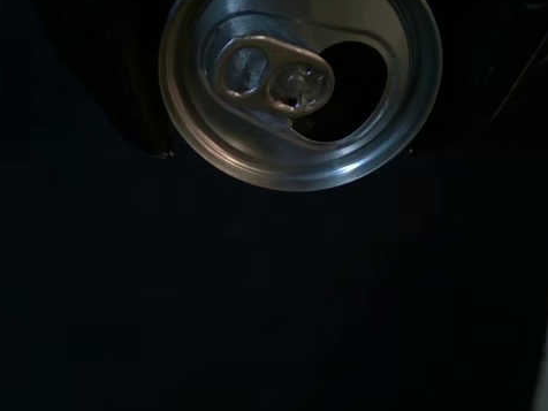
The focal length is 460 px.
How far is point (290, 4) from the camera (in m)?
0.074
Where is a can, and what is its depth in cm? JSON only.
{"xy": [301, 54], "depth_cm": 7.6}
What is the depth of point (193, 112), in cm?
8.8
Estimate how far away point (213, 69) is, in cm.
8.0
